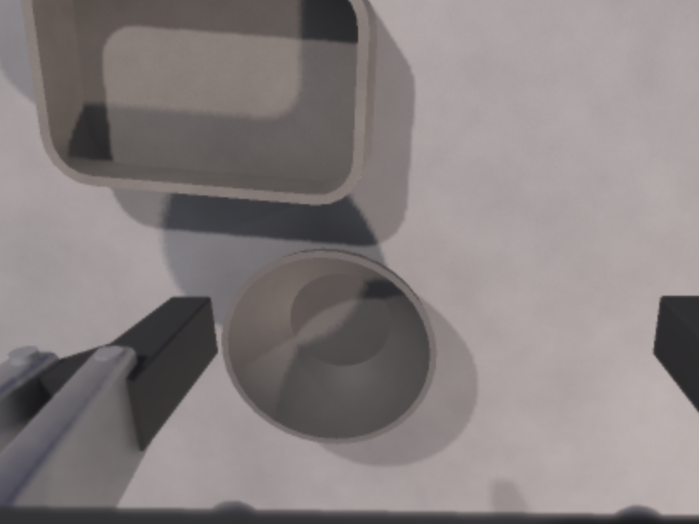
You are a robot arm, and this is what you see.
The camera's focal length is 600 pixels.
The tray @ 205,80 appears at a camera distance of 279 millimetres.
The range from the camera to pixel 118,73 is 284 millimetres.
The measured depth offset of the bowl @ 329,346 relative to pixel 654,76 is 62 millimetres.
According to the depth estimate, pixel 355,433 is 291 millimetres from the camera.
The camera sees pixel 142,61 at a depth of 281 millimetres.
